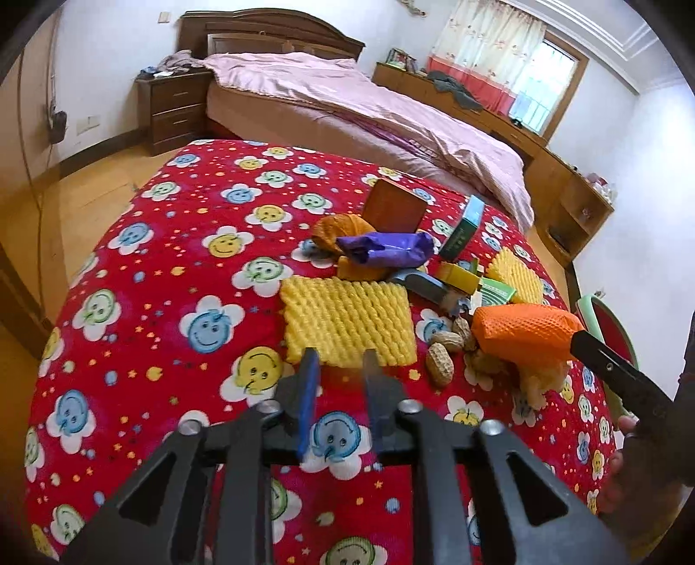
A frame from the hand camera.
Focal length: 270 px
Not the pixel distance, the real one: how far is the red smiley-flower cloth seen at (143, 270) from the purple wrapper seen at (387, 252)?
7.0 inches

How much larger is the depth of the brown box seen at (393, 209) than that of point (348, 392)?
3.1 inches

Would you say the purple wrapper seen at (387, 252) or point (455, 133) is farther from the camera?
point (455, 133)

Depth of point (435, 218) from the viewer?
12.5 inches

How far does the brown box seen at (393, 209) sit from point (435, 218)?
4.6 inches

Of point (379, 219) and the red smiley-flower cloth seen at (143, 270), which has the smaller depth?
the red smiley-flower cloth seen at (143, 270)

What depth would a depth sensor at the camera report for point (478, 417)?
6.1 inches

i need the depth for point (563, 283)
67.1 inches

